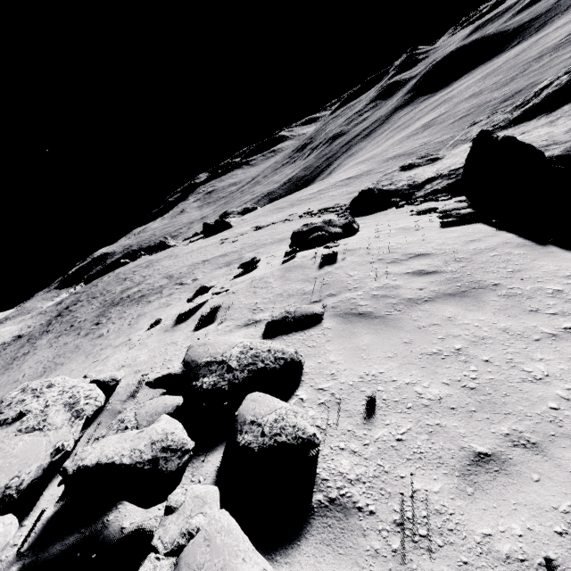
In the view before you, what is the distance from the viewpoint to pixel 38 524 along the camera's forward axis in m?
2.96

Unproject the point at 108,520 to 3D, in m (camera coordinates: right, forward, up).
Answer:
(-1.76, 2.83, -2.33)

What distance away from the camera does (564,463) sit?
2.30 metres

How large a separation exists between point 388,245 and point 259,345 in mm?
5468

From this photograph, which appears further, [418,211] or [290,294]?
[418,211]

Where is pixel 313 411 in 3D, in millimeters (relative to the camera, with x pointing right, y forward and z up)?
(339, 3447, -1524)

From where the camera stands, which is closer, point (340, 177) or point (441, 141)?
point (441, 141)

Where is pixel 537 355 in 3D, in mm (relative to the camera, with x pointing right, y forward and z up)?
(2945, 3336, -818)

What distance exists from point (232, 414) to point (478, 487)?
106 inches

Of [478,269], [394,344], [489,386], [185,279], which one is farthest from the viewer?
[185,279]

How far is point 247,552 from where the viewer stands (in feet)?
6.48

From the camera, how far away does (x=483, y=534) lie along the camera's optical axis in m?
2.05

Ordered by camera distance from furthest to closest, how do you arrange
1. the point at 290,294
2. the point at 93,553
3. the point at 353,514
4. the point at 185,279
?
the point at 185,279, the point at 290,294, the point at 93,553, the point at 353,514

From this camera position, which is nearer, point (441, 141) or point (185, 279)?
point (185, 279)

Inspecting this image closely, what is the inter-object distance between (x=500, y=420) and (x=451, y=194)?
819 inches

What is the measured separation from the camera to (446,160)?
3084cm

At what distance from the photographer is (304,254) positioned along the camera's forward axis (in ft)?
31.1

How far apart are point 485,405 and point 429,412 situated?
549mm

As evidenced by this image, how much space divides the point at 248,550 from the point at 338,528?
0.77 meters

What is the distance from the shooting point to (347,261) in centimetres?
779

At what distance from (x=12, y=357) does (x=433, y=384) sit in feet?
138

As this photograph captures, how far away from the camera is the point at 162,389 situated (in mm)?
4684

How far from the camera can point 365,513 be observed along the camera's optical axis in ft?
7.74
